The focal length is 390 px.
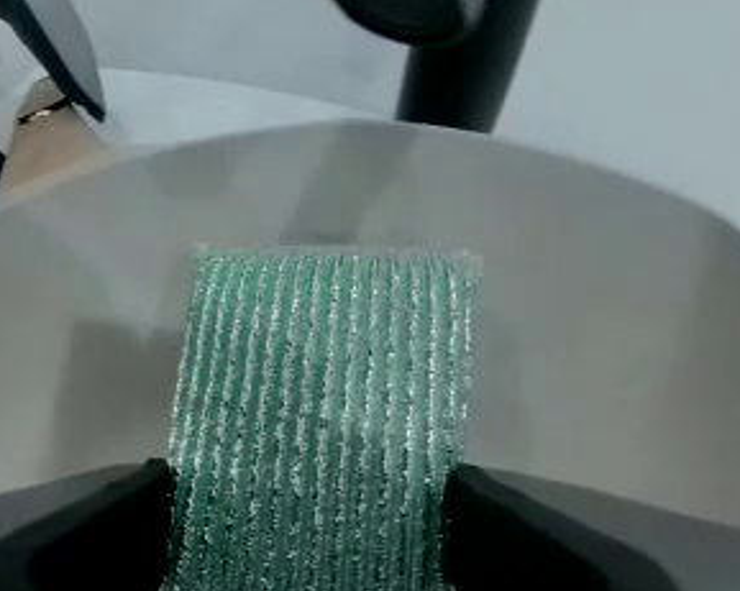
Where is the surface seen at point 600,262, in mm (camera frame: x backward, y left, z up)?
(-109, -69, 9)

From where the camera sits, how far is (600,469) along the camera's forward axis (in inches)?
4.12

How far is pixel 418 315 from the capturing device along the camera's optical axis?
101 mm

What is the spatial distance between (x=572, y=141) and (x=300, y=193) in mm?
168

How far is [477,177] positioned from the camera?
0.407 ft

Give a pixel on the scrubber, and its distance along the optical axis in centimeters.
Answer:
(326,443), 8.9 centimeters

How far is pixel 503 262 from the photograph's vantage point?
0.125 metres

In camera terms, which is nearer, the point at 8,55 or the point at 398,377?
the point at 398,377

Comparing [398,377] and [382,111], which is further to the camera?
[382,111]

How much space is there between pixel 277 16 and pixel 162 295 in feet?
0.615

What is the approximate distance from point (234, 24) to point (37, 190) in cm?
17.3

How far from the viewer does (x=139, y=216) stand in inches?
5.03

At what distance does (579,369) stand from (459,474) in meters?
0.054

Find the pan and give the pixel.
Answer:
(687, 367)

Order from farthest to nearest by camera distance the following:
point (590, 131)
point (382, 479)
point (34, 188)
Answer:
point (590, 131) > point (34, 188) > point (382, 479)

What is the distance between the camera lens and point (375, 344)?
0.098m

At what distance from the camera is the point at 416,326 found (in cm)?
10.0

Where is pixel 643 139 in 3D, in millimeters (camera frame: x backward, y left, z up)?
(-197, -162, 87)

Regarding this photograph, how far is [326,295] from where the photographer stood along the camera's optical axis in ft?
0.333
